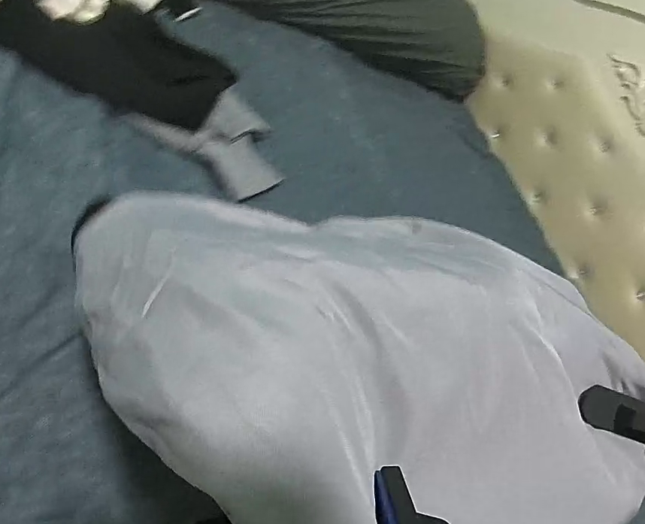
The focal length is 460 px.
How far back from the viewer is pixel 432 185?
0.72 meters

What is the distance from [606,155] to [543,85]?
247 mm

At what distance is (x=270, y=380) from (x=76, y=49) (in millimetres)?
461

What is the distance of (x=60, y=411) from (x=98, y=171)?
0.20 metres

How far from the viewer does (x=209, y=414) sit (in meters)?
0.09

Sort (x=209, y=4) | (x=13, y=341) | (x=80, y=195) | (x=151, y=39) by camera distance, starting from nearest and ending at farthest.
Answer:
(x=13, y=341)
(x=80, y=195)
(x=151, y=39)
(x=209, y=4)

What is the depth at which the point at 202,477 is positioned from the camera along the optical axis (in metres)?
0.08

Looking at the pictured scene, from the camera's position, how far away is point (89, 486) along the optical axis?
20.8cm

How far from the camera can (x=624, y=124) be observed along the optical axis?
847mm

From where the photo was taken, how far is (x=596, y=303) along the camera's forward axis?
872 millimetres

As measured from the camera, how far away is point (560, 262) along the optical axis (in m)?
0.94

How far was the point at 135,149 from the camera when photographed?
1.248 ft

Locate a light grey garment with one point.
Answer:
(338, 355)

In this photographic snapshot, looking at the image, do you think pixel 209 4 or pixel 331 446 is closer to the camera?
pixel 331 446

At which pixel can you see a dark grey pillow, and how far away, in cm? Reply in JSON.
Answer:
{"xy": [353, 9], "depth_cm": 85.1}

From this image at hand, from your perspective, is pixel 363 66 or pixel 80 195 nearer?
pixel 80 195

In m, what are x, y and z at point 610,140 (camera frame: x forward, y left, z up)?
(0.872, -0.629, 0.302)

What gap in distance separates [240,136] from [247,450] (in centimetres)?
44.6

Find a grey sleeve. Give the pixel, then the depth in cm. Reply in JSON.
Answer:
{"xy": [240, 152], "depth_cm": 47.3}

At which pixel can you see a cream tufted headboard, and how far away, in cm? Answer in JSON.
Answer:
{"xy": [616, 182], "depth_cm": 85.5}

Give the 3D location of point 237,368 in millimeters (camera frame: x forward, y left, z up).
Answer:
(98, 19, -23)
